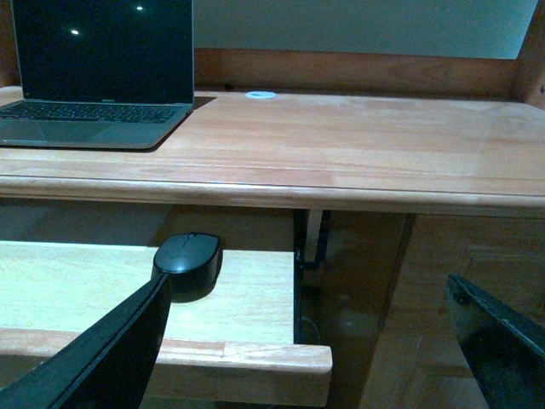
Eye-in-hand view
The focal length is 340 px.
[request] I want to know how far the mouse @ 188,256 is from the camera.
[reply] About 28.7 cm.
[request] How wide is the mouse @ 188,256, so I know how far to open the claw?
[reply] About 5.7 cm.
